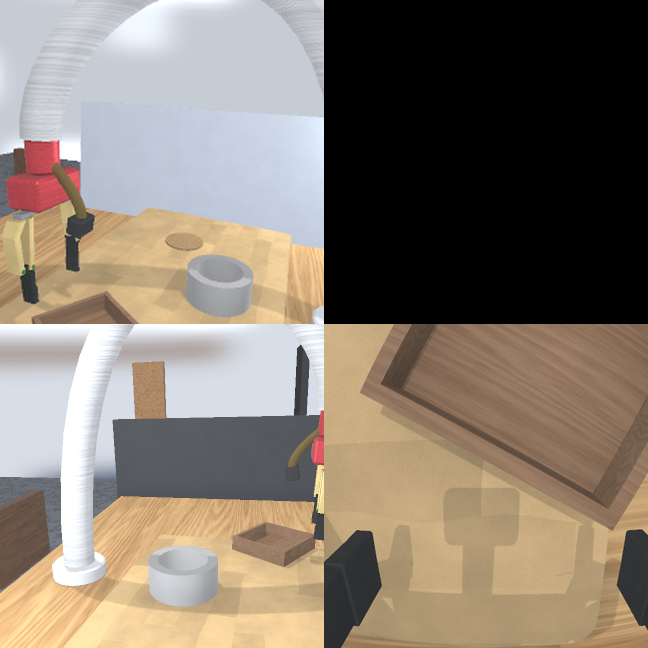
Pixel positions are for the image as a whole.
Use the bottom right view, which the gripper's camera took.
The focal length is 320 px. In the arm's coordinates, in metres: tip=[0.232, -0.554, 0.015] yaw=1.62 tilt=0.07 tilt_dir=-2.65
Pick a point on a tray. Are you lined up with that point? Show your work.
Tray: pixel (550, 383)
Going straight down, the gripper lands at: (502, 513)
Error right in the image ≈ 0.021 m
Error up in the image ≈ 0.058 m
Image right, in the arm's axes = (cos(yaw), sin(yaw)) = (cos(1.62), sin(1.62)) = (-0.049, 0.999)
Image up, in the arm's axes = (-sin(yaw), cos(yaw)) = (-0.999, -0.049)
Move = error right × image right + error up × image up = 0.021 × (-0.049, 0.999) + 0.058 × (-0.999, -0.049) = (-0.059, 0.018) m
Target = tip + move = (0.232, -0.554) + (-0.059, 0.018) = (0.173, -0.536) m
Distance to move = √((-0.059)² + 0.018²) = 0.062 m
Lined up (within 0.02 m)? 0.062 ≥ 0.02, so no
